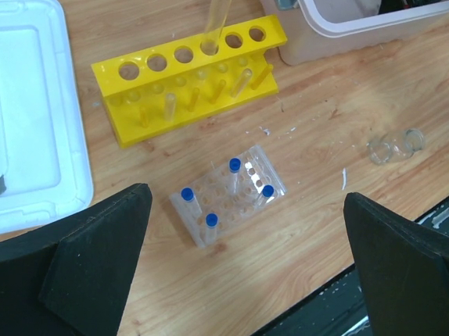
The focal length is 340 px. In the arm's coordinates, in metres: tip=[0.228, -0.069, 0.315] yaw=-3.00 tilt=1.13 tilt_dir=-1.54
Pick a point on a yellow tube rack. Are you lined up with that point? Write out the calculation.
Yellow tube rack: pixel (168, 70)
Spot straight below the gripper: (195, 219)
Gap right in the image ≈ -0.045 m
Gap up in the image ≈ 0.159 m
Image right, in the arm's axes = (cos(yaw), sin(yaw)) = (cos(-3.00), sin(-3.00)) = (-0.990, -0.141)
Image up, in the arm's axes = (-sin(yaw), cos(yaw)) = (0.141, -0.990)
Move = gap right × image right + gap up × image up = -0.045 × (-0.990, -0.141) + 0.159 × (0.141, -0.990) = (0.067, -0.151) m
Target = tip + move = (0.228, -0.069) + (0.067, -0.151) = (0.295, -0.220) m
Distance to move = √(0.067² + (-0.151)²) = 0.165 m
Lined up (within 0.02 m)? 0.165 ≥ 0.02, so no
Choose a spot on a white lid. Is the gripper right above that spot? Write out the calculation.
White lid: pixel (0, 172)
Spot straight below the gripper: (195, 219)
Gap right in the image ≈ -0.229 m
Gap up in the image ≈ 0.047 m
Image right, in the arm's axes = (cos(yaw), sin(yaw)) = (cos(-3.00), sin(-3.00)) = (-0.990, -0.141)
Image up, in the arm's axes = (-sin(yaw), cos(yaw)) = (0.141, -0.990)
Move = gap right × image right + gap up × image up = -0.229 × (-0.990, -0.141) + 0.047 × (0.141, -0.990) = (0.233, -0.014) m
Target = tip + move = (0.228, -0.069) + (0.233, -0.014) = (0.461, -0.083) m
Distance to move = √(0.233² + (-0.014)²) = 0.233 m
Lined up (within 0.02 m)? 0.233 ≥ 0.02, so no
